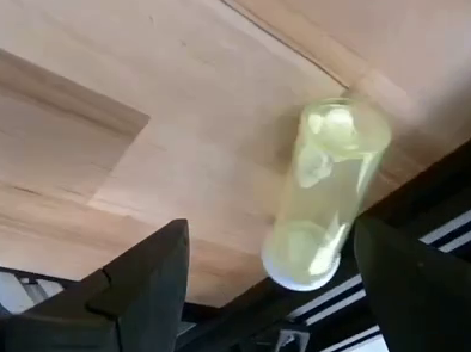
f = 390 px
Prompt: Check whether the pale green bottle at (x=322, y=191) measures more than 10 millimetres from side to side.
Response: Yes.

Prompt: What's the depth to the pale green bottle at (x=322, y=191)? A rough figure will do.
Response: ~11 centimetres.

